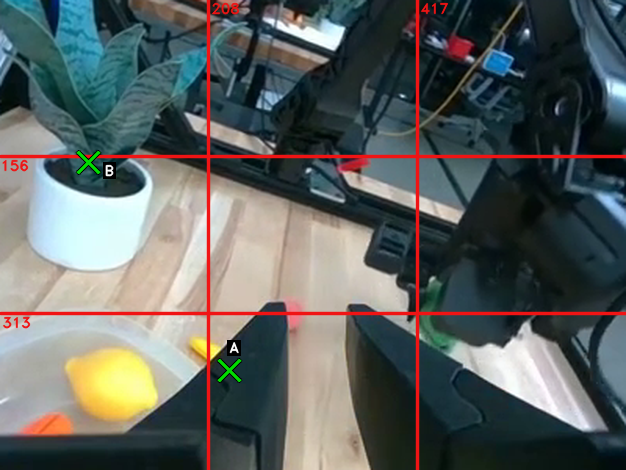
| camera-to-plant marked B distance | 398 mm |
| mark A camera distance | 73 mm |
